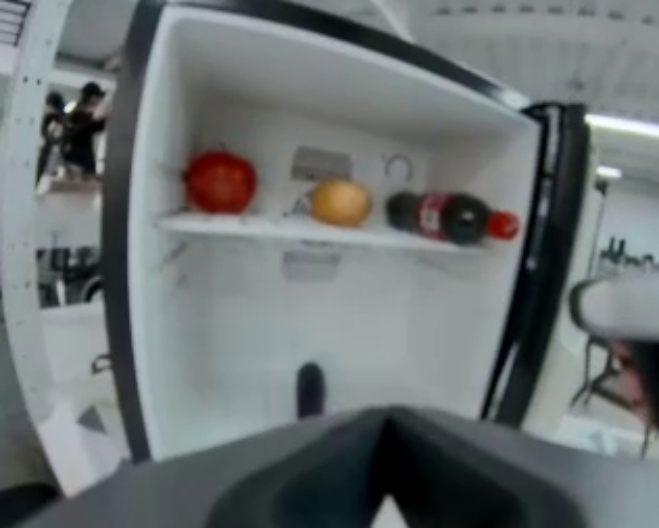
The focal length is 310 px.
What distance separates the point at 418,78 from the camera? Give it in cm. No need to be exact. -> Roughly 24 centimeters.
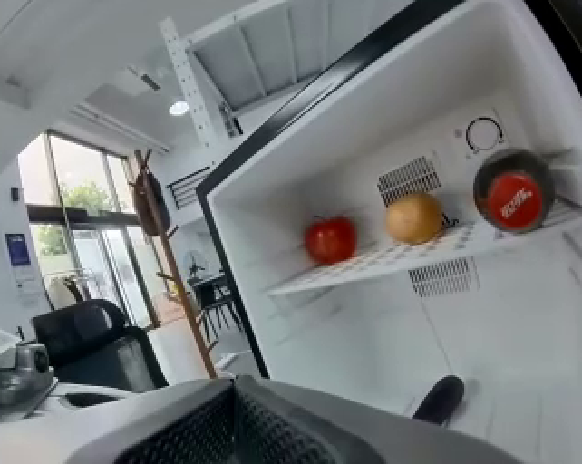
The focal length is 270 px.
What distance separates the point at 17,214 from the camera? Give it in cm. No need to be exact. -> Roughly 241 centimeters.
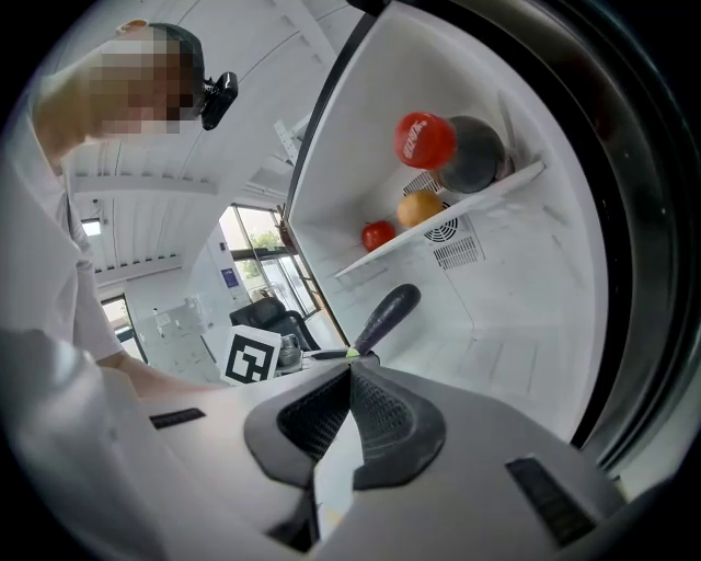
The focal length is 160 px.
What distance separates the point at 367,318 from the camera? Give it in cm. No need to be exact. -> Roughly 38 centimeters.
